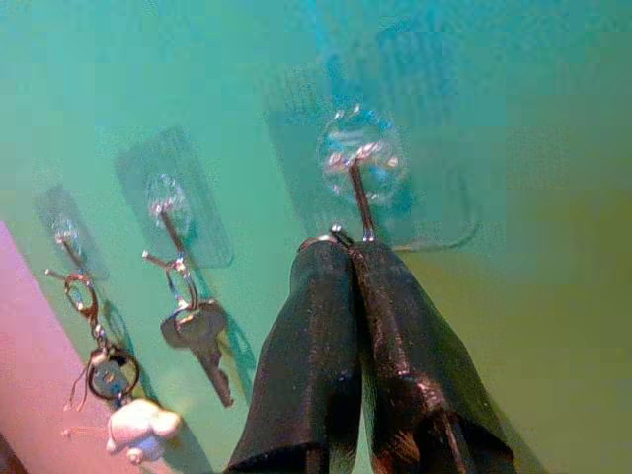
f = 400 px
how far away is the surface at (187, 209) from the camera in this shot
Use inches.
About 6.2 inches.
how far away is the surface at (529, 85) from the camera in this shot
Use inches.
About 3.3 inches.
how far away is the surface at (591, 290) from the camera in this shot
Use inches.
About 3.6 inches.
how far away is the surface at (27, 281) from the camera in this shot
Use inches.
About 11.7 inches.
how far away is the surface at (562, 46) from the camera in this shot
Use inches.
About 3.1 inches.
